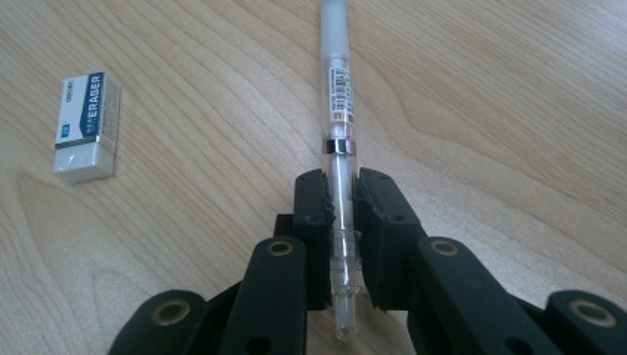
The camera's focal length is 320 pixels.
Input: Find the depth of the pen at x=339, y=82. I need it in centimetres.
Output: 10.7 cm.
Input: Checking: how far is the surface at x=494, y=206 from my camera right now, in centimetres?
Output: 11.1 cm.
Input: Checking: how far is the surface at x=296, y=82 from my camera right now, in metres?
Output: 0.136 m.
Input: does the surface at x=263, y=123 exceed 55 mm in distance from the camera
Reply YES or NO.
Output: YES.
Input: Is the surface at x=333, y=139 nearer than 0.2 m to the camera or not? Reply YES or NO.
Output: YES.
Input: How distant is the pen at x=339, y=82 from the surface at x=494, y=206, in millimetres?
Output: 69 mm.
